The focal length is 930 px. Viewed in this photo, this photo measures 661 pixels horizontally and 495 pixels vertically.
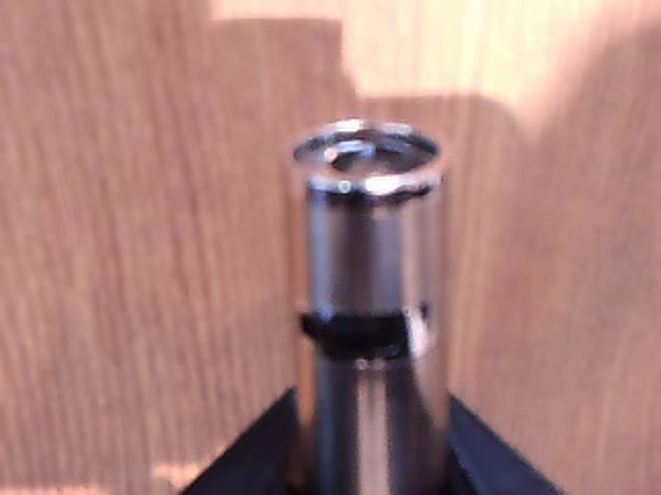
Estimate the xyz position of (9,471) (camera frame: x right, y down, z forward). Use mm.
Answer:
(-52, 37, 154)

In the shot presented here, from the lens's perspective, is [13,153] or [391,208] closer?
[391,208]

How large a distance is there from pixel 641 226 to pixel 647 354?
0.84 inches

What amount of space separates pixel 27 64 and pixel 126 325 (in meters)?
0.042

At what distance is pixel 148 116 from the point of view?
0.427ft

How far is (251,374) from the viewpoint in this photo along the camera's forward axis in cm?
14.6

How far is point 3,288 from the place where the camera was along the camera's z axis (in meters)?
0.141

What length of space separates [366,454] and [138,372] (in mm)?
67

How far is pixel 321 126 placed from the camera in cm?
13.0

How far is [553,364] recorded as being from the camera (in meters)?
0.144

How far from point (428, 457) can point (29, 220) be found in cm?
7.4

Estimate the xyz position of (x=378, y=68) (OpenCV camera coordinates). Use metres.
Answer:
(0.007, -0.025, 0.127)

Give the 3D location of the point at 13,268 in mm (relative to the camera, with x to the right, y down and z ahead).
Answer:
(-47, 3, 140)

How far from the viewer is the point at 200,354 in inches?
5.71

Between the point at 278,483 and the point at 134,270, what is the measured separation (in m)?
0.049

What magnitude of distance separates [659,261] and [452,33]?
0.046 metres

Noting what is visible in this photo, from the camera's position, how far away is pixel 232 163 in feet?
0.435

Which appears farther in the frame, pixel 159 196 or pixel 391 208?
pixel 159 196

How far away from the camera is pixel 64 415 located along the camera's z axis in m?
0.150

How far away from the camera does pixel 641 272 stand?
13.8cm

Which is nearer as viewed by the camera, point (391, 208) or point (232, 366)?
point (391, 208)
